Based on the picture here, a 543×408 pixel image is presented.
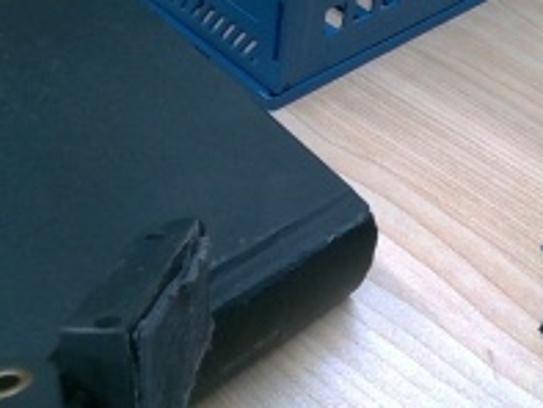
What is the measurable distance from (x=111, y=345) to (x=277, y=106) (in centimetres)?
18.2

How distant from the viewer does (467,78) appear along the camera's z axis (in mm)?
266

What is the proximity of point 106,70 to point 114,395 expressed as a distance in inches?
5.39

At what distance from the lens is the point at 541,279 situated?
19.5 centimetres

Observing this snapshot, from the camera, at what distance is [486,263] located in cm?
19.8

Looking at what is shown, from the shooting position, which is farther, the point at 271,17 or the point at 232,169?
the point at 271,17

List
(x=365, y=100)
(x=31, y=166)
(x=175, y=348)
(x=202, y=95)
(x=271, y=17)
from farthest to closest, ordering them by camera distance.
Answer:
(x=365, y=100), (x=271, y=17), (x=202, y=95), (x=31, y=166), (x=175, y=348)

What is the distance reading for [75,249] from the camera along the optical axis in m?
0.145

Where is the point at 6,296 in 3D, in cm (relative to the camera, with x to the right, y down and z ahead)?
(-5.7, 2.0, 13.6)

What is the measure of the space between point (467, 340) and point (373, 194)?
2.48 inches

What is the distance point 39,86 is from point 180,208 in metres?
0.061

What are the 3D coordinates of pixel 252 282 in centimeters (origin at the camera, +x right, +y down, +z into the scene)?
(-0.4, 1.9, 14.3)

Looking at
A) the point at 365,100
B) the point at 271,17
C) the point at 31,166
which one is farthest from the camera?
the point at 365,100

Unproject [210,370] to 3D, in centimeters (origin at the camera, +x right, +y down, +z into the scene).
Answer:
(-1.4, 4.1, 14.7)

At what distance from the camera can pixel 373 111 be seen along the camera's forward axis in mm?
245

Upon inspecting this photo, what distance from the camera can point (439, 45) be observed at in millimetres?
281

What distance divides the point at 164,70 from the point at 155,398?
0.134 m

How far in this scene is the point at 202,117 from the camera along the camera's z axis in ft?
0.580

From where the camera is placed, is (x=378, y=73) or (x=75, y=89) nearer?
(x=75, y=89)

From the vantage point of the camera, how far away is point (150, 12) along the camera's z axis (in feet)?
0.682

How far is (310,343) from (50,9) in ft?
0.449

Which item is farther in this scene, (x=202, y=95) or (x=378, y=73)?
(x=378, y=73)

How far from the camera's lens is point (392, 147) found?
0.762ft
